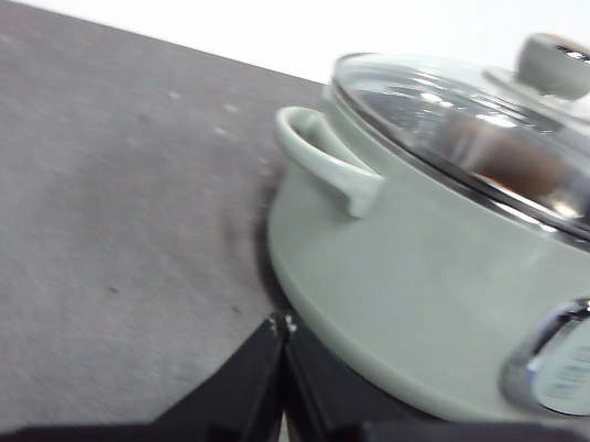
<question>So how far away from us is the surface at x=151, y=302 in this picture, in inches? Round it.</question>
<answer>About 11 inches</answer>
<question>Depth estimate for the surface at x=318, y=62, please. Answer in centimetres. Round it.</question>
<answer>About 79 centimetres</answer>
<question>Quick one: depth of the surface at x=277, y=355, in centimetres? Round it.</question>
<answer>About 11 centimetres</answer>
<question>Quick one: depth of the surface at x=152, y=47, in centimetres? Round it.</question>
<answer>About 68 centimetres</answer>
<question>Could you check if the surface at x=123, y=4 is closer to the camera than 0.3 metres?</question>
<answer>No</answer>
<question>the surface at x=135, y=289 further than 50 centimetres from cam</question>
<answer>No</answer>
